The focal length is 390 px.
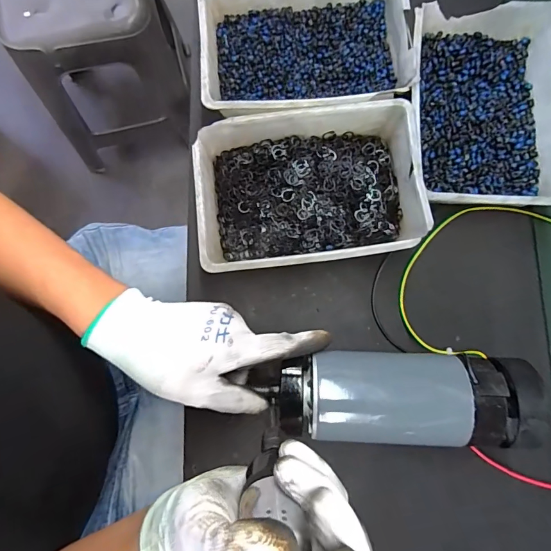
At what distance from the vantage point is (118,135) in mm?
1060

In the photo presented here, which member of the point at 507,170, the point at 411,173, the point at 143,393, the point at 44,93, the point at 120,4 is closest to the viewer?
the point at 411,173

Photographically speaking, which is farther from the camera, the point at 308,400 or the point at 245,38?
the point at 245,38

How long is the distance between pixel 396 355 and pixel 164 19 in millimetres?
1143

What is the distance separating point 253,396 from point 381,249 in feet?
0.538

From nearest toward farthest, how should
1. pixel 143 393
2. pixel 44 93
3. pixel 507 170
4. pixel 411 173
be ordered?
pixel 411 173, pixel 507 170, pixel 143 393, pixel 44 93

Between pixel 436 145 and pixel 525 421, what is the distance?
26.4 centimetres

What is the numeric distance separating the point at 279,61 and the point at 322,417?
0.355 metres

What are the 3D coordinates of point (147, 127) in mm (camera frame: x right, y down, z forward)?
(-349, -403, 1045)

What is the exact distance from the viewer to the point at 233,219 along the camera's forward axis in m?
0.387

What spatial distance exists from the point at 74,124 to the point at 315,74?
81.8cm

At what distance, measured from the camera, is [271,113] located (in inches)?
14.20

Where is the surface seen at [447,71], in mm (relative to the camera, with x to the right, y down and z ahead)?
(182, -217, 411)

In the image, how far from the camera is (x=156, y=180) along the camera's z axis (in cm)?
127.5

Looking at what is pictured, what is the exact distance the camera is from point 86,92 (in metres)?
1.258

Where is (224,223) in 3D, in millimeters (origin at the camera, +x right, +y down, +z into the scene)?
(-51, -52, 389)

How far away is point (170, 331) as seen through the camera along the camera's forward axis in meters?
0.306

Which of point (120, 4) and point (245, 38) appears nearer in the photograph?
point (245, 38)

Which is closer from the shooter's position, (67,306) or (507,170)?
(67,306)

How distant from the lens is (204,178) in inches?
13.93

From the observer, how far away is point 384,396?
31.9 centimetres

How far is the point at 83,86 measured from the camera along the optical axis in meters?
1.231

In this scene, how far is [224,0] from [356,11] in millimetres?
141
